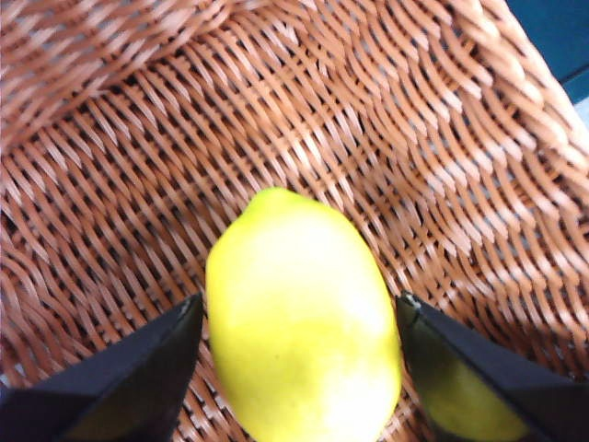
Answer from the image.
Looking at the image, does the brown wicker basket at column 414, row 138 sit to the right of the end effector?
Yep.
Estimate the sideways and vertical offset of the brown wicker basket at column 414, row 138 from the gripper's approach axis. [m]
Right by 0.041m and up by 0.047m.
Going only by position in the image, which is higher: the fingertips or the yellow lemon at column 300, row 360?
The fingertips.
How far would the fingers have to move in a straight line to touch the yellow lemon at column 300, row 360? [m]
0.026m.
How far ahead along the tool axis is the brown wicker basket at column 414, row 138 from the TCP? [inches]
1.5in.
